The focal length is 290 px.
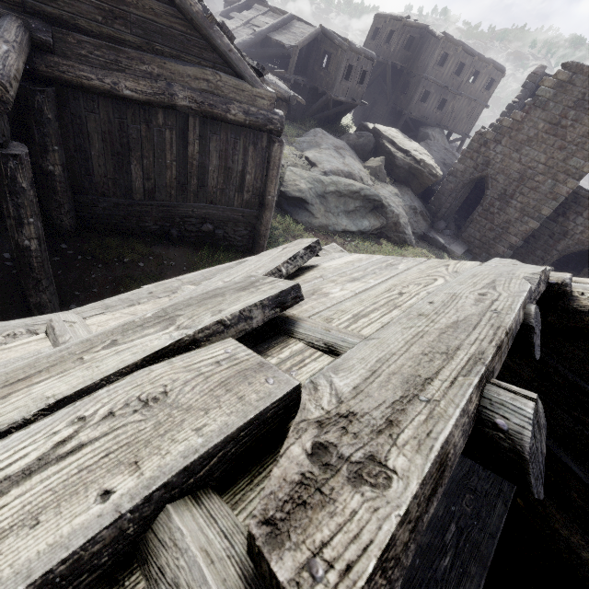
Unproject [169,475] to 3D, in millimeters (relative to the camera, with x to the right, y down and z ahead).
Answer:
(-296, 429, 698)

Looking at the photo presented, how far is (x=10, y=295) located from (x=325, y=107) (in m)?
25.8

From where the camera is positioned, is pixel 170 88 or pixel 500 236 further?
pixel 500 236

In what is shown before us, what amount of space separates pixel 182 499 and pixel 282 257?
2068 millimetres

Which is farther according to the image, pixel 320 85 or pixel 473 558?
pixel 320 85

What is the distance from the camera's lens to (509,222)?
17.8 metres

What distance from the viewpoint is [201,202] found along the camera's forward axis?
7.71 meters

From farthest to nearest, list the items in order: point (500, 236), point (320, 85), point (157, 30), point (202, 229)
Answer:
point (320, 85), point (500, 236), point (202, 229), point (157, 30)

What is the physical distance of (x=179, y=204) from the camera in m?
7.50

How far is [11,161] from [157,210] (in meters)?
3.34

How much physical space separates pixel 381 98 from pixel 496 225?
18813mm

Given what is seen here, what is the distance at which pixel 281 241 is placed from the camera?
1049 cm

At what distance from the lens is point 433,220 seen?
20469 millimetres

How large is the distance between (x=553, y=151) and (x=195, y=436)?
72.0 feet

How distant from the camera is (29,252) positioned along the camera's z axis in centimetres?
486

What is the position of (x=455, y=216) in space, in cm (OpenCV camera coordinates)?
(1161, -562, 2130)

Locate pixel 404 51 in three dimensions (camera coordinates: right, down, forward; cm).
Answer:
(951, -2097, 2547)

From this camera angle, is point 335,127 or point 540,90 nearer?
point 540,90

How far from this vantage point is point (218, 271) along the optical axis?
2877 millimetres

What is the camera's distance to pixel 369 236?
15.5 m

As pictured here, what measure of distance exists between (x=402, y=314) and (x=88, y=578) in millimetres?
1338

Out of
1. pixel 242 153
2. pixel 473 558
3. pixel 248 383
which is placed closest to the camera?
pixel 248 383

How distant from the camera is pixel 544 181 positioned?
53.3 ft
